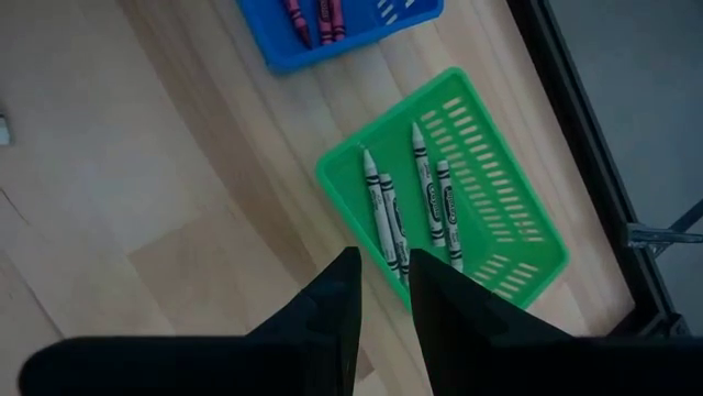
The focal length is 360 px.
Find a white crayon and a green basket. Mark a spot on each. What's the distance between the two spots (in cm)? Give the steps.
White crayon: at (419, 142), depth ≈ 25.7 cm
Green basket: at (516, 254), depth ≈ 26.3 cm
Gap across the image ≈ 11.0 cm
Depth gap = 26.3 − 25.7 = 0.6 cm
Straight-line distance = √(gap across the image² + depth gap²) = √(11.0² + 0.6²) = 11.0 cm
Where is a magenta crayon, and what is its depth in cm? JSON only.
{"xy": [293, 18], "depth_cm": 23.2}
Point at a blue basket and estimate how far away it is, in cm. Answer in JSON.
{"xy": [375, 17], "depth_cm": 25.4}
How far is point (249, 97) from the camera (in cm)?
23.0
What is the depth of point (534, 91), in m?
0.310
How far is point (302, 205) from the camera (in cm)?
23.9
